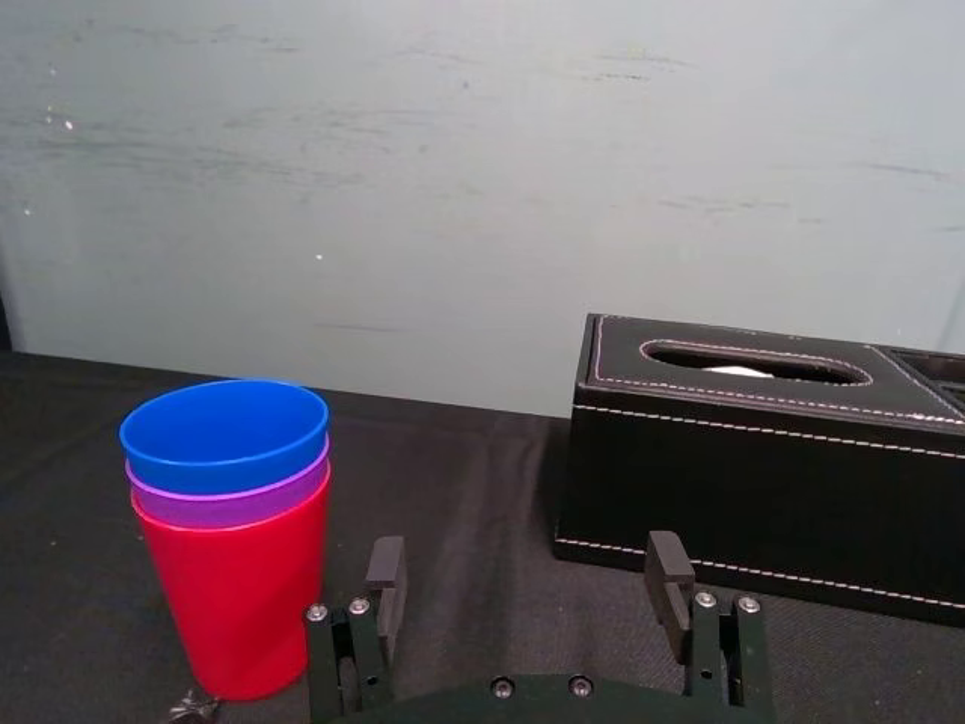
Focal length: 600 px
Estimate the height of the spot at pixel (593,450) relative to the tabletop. 0.066 m
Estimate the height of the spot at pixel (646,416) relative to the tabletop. 0.086 m
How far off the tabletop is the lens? 0.197 m
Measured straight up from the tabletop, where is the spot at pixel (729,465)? 0.068 m
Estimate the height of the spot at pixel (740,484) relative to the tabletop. 0.059 m
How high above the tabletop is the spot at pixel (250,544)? 0.075 m
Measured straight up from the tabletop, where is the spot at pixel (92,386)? 0.000 m
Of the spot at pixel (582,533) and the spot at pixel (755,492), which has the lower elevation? The spot at pixel (582,533)
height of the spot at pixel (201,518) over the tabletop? 0.087 m
